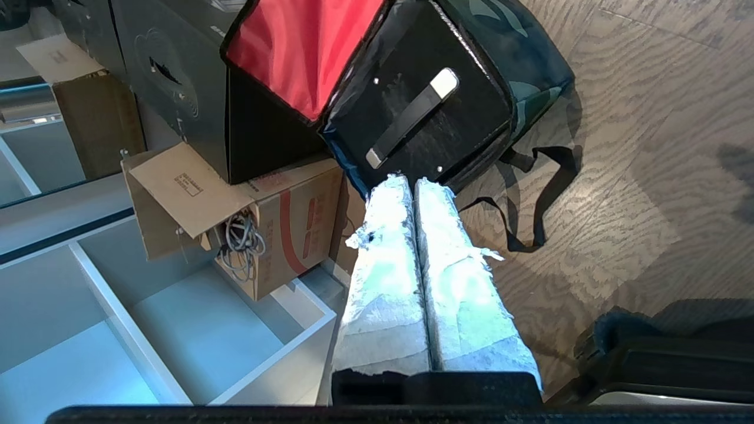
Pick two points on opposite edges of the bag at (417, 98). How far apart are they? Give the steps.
Real size ≈ 41.2 cm
Edges: (268, 98), (556, 98)
Apparent size = 556 - 268 = 288 px
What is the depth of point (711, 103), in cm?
41.1
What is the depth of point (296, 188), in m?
0.752
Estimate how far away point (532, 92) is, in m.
0.406
